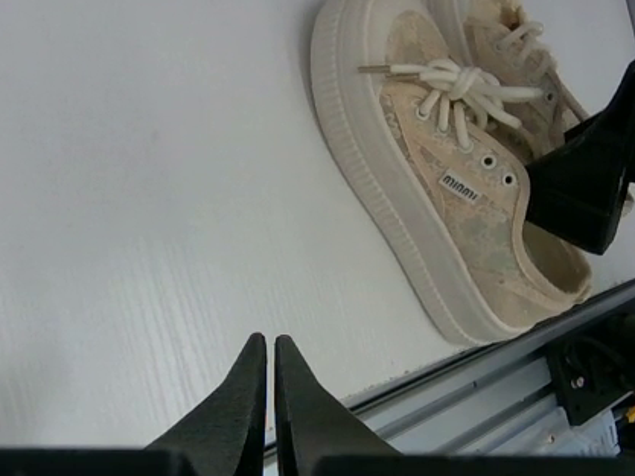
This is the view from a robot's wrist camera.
**Question:** Is pixel [47, 183] set back farther from the camera than pixel [252, 291]? True or false?
**Answer:** false

**Question:** Is pixel [133, 397] set back farther from the camera than pixel [256, 25]? True or false?
**Answer:** false

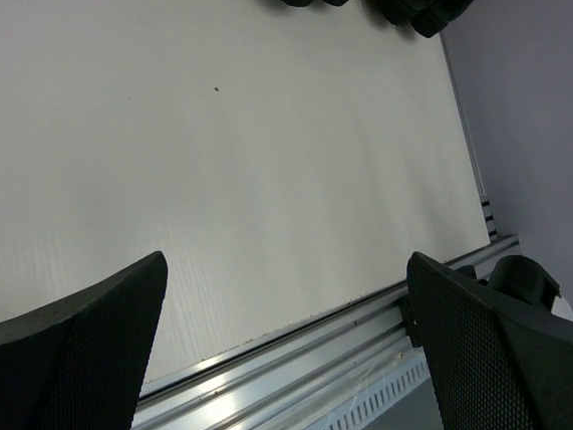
**Question:** Is pixel [503, 105] set back farther from the camera than pixel [231, 130]? True or false?
**Answer:** true

**Question:** Is pixel [422, 41] set back farther from the camera than pixel [329, 103]? True or false?
**Answer:** true

